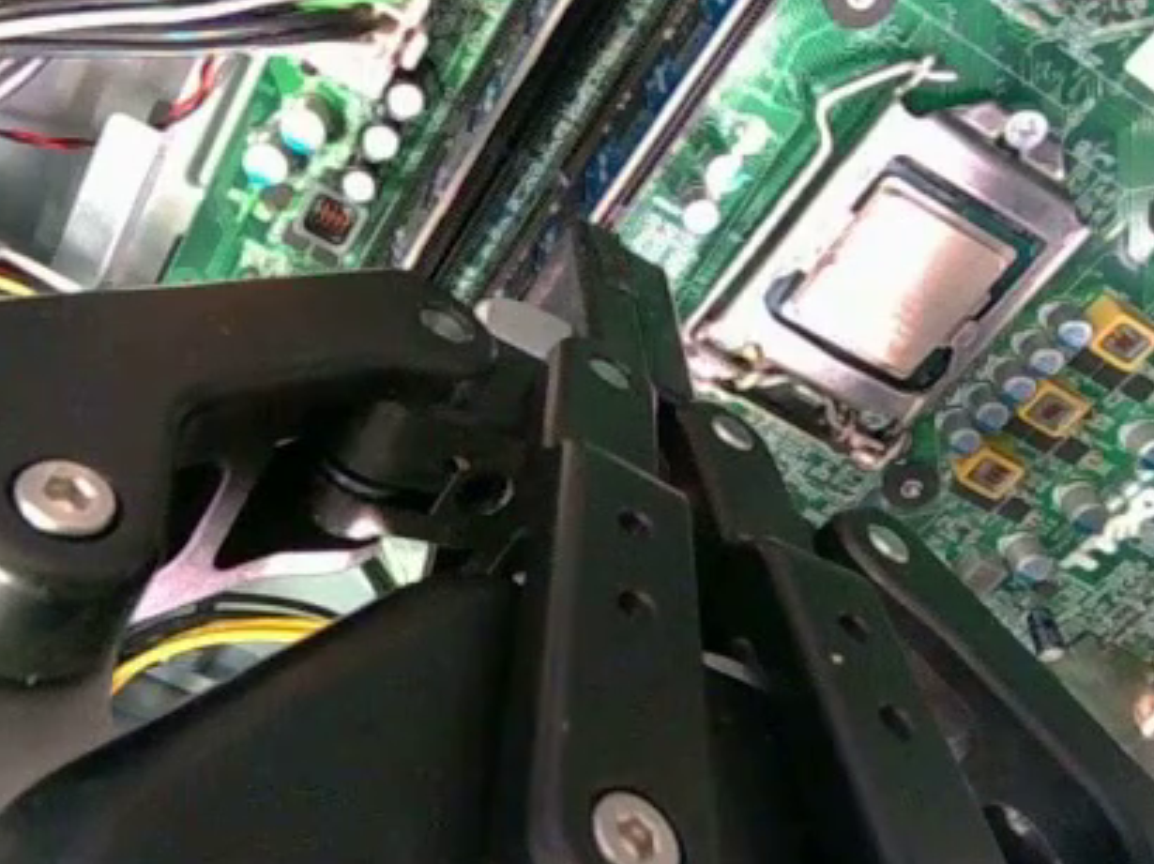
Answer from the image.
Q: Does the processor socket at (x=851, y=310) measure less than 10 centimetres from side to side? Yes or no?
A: Yes.
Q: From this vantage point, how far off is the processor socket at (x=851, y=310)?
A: About 20.9 centimetres.
